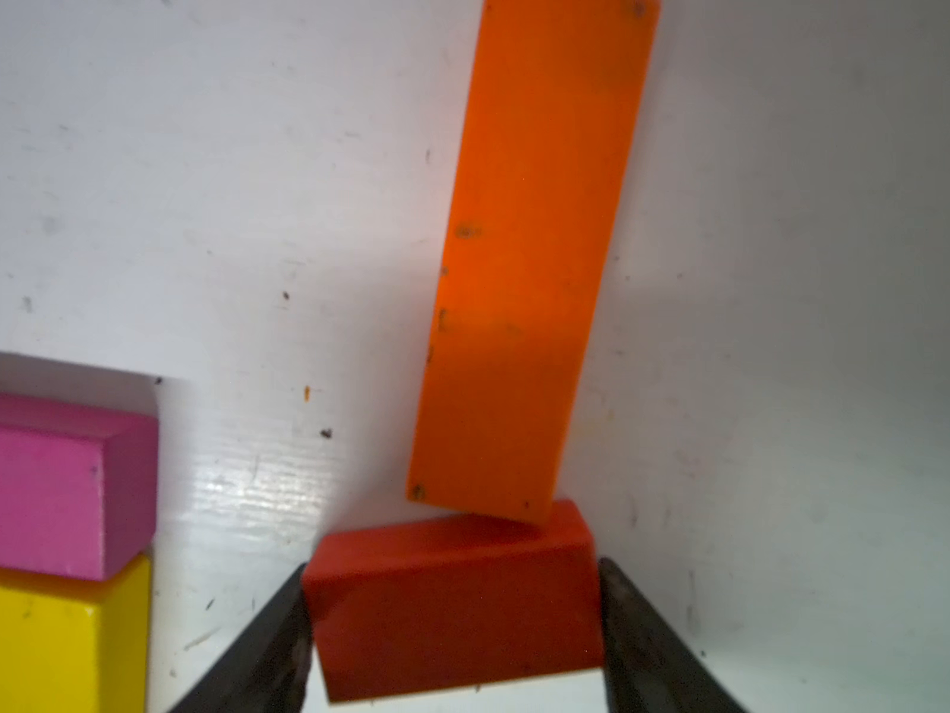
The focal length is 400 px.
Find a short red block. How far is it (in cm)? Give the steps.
Location: (452, 605)
Opposite edges: (312, 622), (597, 582)
Apparent span = √((597 - 312)² + (622 - 582)²) = 288 px
Actual span ≈ 5.6 cm
Depth = focal length × actual span / apparent span = 400 × 5.6 / 288 = 7.8 cm
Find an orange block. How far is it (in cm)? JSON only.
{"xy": [532, 265], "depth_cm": 7.2}
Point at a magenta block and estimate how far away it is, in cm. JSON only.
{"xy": [2, 482], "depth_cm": 7.5}
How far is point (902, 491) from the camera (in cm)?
9.5
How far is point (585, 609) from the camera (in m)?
0.077
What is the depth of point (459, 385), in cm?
7.4
